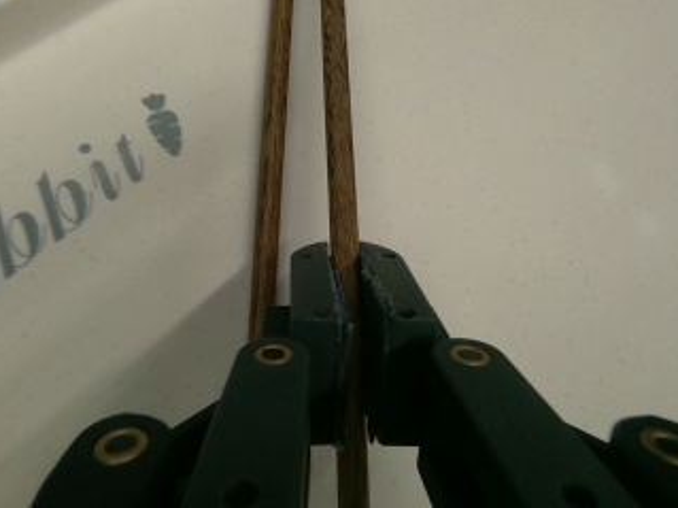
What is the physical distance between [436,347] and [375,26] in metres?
0.13

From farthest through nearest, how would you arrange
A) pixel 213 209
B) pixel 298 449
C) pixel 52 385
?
1. pixel 213 209
2. pixel 52 385
3. pixel 298 449

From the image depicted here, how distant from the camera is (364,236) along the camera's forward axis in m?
0.13

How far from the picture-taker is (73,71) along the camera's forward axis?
0.13 metres

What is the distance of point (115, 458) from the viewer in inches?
1.93

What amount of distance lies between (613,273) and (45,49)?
0.18m

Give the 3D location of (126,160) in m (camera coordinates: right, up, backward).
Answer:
(-0.058, 0.026, -0.121)

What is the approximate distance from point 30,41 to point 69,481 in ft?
0.42

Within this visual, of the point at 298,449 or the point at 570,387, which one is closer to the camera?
the point at 298,449

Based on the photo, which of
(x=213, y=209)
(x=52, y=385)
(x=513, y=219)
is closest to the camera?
(x=52, y=385)

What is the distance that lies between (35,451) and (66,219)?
0.06 metres

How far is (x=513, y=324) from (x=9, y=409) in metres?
0.13

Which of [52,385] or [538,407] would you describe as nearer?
[538,407]

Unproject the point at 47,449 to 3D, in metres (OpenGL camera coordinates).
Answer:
(-0.064, -0.043, -0.096)

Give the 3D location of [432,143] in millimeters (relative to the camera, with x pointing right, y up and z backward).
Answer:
(29, 35, -147)

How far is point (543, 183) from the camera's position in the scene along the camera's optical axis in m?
0.15

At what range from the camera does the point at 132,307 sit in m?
0.11

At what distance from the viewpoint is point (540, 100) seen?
0.538 feet

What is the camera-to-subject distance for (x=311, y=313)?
7.0cm

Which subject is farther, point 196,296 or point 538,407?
point 196,296

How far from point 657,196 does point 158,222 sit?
160mm

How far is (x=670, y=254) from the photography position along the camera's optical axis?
0.15 m

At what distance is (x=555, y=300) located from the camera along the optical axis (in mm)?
139
